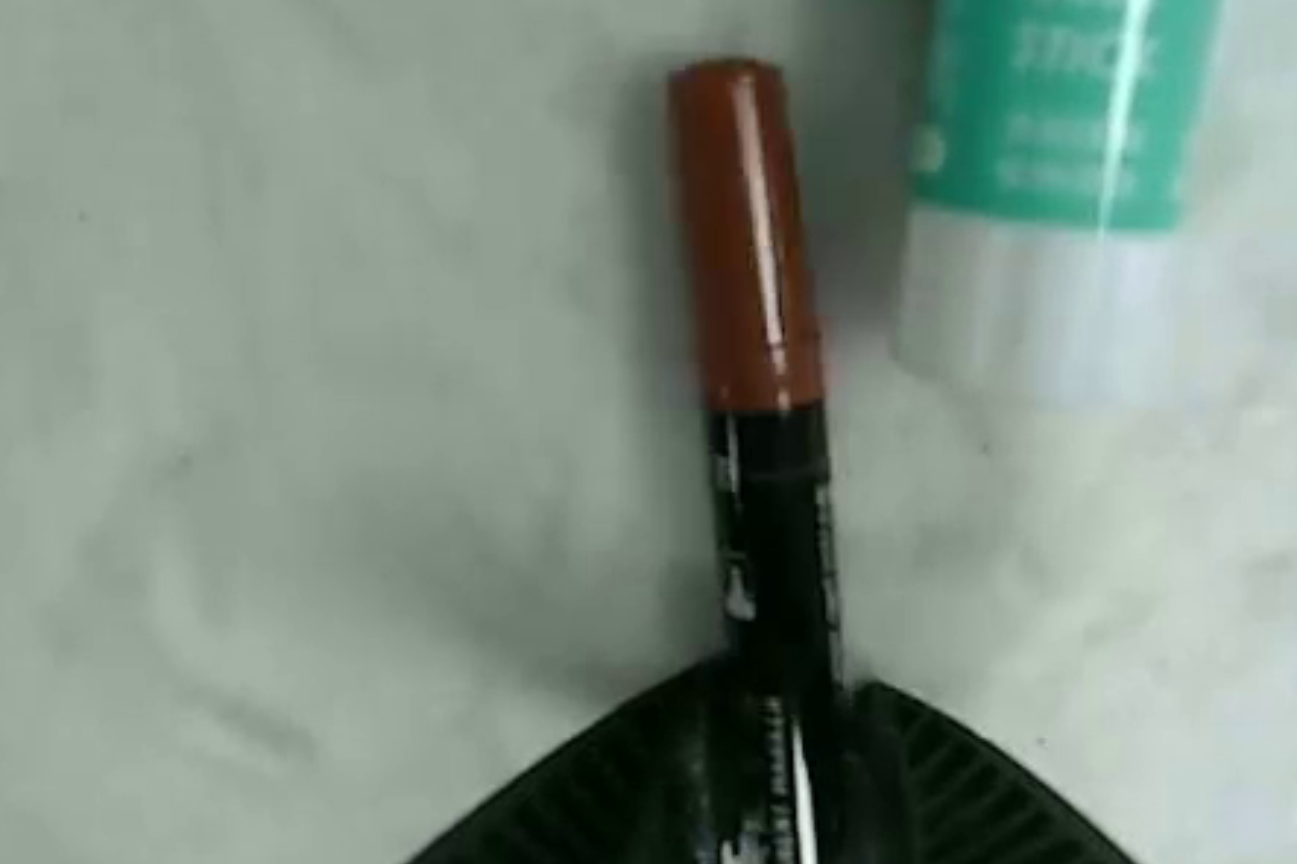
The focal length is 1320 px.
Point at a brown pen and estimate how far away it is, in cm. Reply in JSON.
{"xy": [756, 361], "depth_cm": 12.0}
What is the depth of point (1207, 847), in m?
0.14
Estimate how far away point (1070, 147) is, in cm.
10.1
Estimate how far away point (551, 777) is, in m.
0.11
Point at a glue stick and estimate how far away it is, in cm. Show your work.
Pixel: (1070, 62)
Edges: (930, 74), (1197, 108)
Size in the image = sqrt((1197 - 930)**2 + (108 - 74)**2) = 269 px
Real size ~ 2.1 cm
Distance from the camera = focal length * real size / size in the image = 1320 * 2.1 / 269 = 10.3 cm
